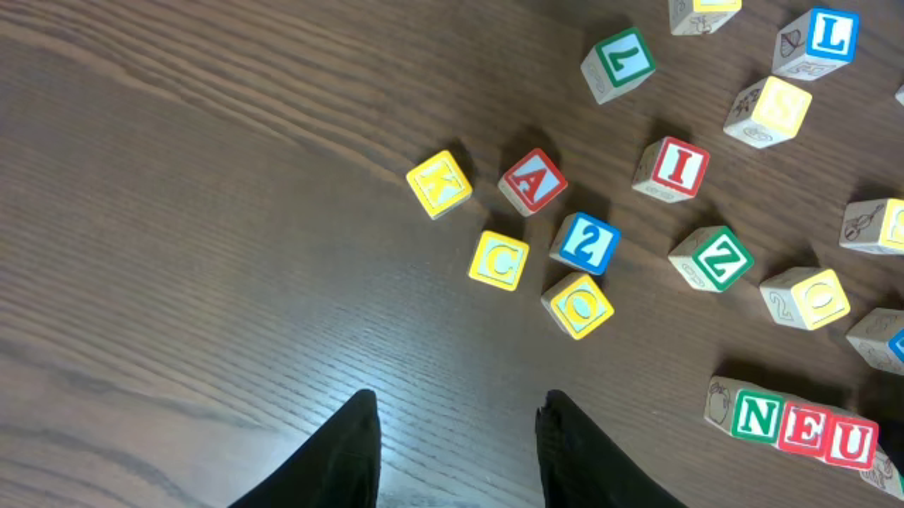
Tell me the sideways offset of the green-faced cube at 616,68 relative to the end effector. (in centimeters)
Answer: 9.8 centimeters to the right
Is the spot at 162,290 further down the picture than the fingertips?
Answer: No
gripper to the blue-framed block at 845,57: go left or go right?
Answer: Right
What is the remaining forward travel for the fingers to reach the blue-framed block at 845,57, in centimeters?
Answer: Around 23.4 centimeters
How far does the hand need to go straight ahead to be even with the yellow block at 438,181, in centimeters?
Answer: Around 19.4 centimeters
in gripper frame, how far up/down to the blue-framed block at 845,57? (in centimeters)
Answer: 5.8 centimeters up
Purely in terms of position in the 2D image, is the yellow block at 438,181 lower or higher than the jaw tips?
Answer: Higher
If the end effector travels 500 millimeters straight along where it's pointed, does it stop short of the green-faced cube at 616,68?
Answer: No
